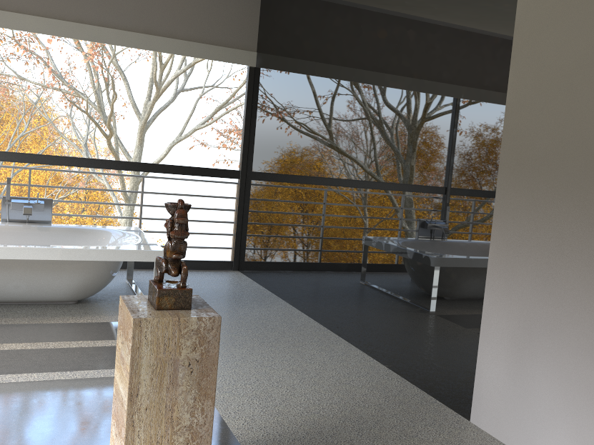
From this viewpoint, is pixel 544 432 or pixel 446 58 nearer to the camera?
pixel 544 432

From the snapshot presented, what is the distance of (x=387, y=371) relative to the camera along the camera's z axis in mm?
3914

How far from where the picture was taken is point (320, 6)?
17.0ft

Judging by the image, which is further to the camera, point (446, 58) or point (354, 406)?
point (446, 58)

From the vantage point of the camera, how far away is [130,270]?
587cm

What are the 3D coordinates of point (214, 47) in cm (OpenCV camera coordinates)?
(-84, -178, 646)

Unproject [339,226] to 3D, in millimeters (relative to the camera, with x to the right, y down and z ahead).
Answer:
(317, 31, 4673)

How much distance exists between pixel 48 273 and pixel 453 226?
2.90 meters

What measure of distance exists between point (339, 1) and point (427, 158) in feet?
6.01

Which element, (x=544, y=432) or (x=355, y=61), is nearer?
(x=544, y=432)

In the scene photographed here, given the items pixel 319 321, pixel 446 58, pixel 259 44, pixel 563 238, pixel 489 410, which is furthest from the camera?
pixel 259 44

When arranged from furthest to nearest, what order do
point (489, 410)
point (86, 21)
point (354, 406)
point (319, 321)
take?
1. point (86, 21)
2. point (319, 321)
3. point (354, 406)
4. point (489, 410)

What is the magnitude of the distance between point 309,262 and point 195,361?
3.06 metres

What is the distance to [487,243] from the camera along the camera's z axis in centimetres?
314

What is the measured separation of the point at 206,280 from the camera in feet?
20.5

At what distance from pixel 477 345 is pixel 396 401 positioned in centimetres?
55

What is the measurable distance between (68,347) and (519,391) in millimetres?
2584

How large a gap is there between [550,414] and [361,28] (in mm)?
2913

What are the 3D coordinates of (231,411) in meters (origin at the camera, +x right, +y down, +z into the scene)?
(-0.32, 0.92, 3.11)

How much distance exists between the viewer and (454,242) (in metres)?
3.40

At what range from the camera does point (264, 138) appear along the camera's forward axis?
6311mm

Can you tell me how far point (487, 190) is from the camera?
3.16 metres

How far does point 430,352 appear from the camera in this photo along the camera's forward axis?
3555mm
